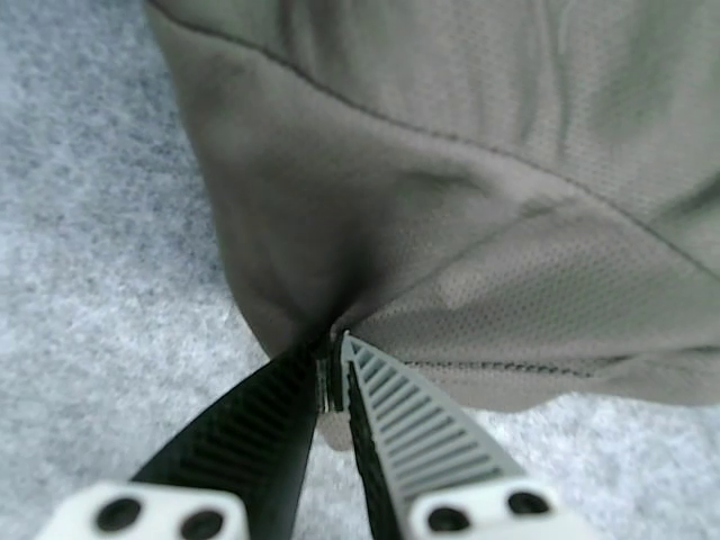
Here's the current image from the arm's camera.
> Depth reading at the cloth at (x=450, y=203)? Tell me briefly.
Around 11 cm.
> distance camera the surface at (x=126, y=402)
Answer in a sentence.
Its depth is about 14 cm.
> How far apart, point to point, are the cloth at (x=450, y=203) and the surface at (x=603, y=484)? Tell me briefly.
10 cm
